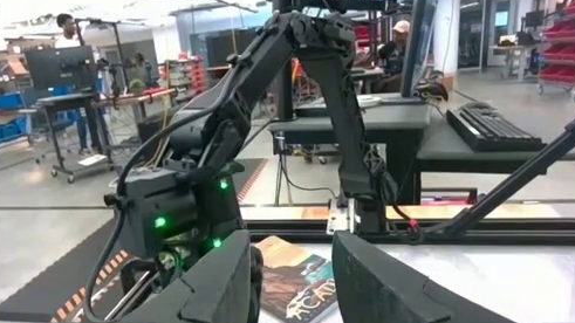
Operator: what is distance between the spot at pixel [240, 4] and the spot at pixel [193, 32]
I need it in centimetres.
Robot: 78.8
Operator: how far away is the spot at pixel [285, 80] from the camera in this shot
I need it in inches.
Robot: 54.4
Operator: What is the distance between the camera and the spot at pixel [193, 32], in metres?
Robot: 5.549
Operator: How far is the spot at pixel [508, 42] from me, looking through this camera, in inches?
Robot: 213.6
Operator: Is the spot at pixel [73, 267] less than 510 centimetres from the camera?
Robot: yes
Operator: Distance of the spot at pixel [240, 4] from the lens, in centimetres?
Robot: 551.8
